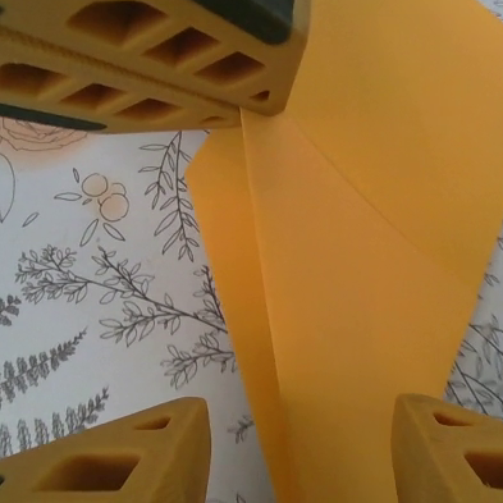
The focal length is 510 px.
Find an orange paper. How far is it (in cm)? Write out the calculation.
Position in the image: (383, 174)
Opposite edges: (189, 182), (479, 285)
Span in the image = sqrt((479 - 189)**2 + (285 - 182)**2) = 308 px
Physical span ~ 9.4 cm
Depth = focal length * physical span / span in the image = 510 * 9.4 / 308 = 15.6 cm
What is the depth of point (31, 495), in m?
0.060
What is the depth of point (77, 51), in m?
0.071
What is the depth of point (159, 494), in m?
0.064
